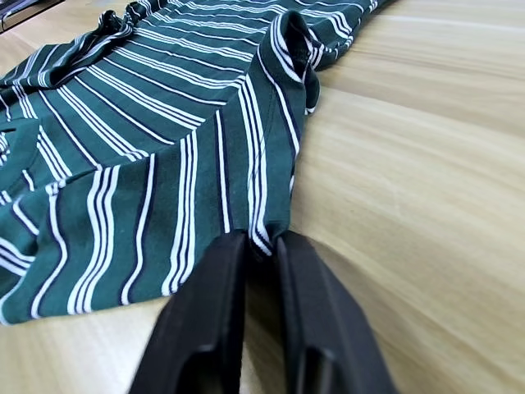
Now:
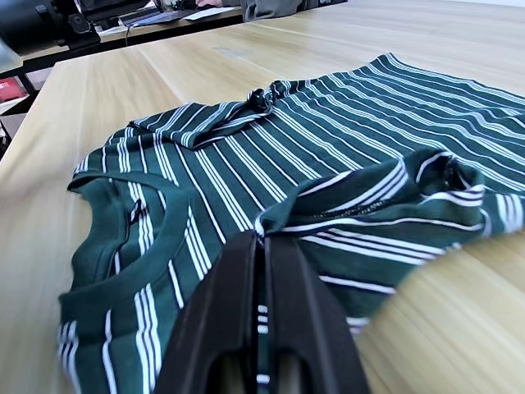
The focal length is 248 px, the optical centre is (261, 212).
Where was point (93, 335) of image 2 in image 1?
moved
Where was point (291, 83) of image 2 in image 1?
[151, 2]
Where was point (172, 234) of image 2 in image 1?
[24, 148]
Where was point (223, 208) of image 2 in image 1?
[78, 117]
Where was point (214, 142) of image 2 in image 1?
[75, 75]
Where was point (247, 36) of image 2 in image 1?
out of view
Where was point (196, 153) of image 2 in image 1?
[58, 90]
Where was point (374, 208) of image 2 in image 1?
moved
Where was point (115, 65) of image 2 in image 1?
out of view
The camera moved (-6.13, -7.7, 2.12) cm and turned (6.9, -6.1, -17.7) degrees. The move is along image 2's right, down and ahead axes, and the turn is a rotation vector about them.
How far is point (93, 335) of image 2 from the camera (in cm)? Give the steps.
In image 1: it moved, so can't triangulate
Depth ≈ 11.5 cm
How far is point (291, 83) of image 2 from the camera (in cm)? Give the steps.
In image 1: (151, 2)
Lens distortion: small
Corrected for the turn = (151, 2) rotated by (-6.9, 6.1, 17.7) degrees = (245, 37)
Parallax in x = 245 - 291 = -46 px
Pixels from centre = 245 - 261 = -16 px
Depth = (focal length * move right - pixels from centre * move ahead) / parallax = (248 * (-6.13) - (-16) * 2.12) / (-46) = (-1520.24 - (-33.92)) / (-46) = -1486.32 / (-46) = 32.3 cm
